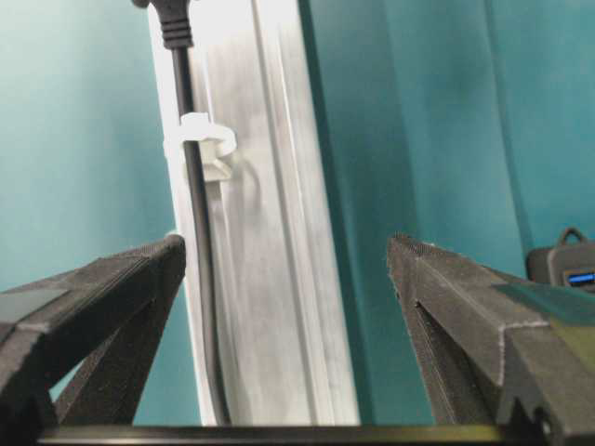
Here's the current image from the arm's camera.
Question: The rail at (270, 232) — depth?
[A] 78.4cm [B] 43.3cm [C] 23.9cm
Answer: [C]

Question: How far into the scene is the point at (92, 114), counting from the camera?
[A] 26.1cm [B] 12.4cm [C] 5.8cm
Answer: [A]

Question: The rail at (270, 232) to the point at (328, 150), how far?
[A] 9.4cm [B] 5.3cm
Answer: [B]

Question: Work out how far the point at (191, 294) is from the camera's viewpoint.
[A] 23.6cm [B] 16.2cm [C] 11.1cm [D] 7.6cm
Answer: [A]

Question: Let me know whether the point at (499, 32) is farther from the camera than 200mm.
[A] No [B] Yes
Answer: [B]

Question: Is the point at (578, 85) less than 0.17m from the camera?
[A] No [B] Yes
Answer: [A]

